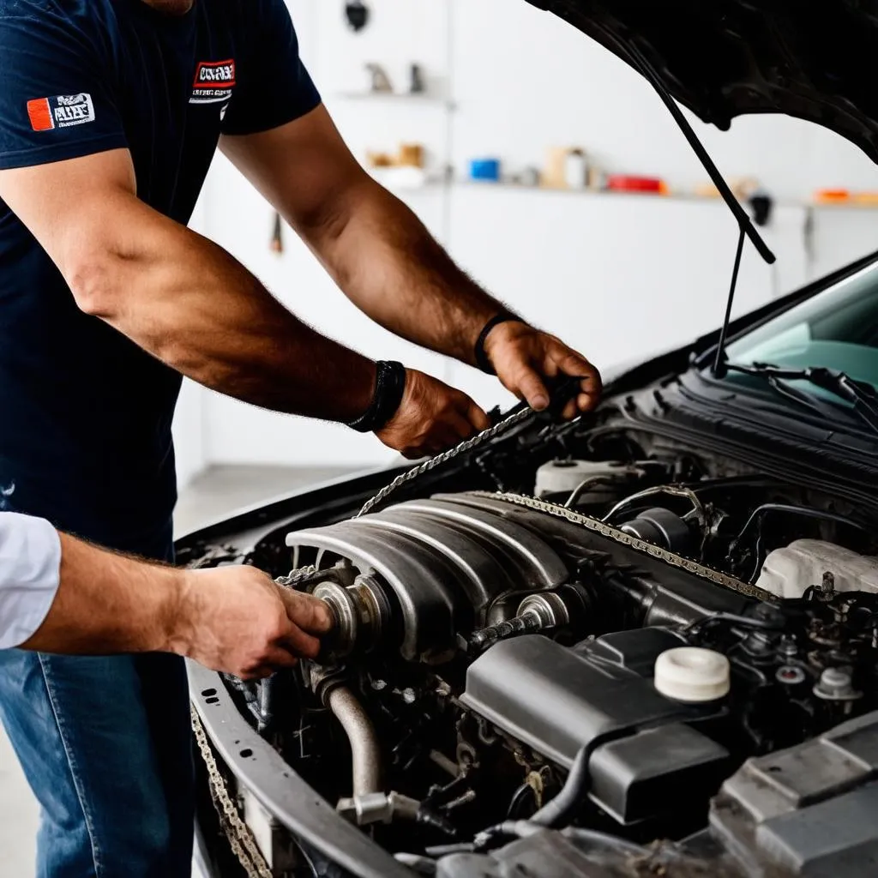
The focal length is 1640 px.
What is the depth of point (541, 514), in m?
1.80
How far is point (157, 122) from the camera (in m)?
1.75
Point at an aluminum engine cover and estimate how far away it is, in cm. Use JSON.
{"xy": [436, 565], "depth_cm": 166.1}
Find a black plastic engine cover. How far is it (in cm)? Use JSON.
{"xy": [600, 718], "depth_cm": 137.4}
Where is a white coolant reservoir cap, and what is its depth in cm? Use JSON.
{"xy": [692, 674], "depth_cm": 139.7}
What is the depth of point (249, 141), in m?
2.02
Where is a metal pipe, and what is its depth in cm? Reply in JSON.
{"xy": [358, 740], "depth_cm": 155.9}
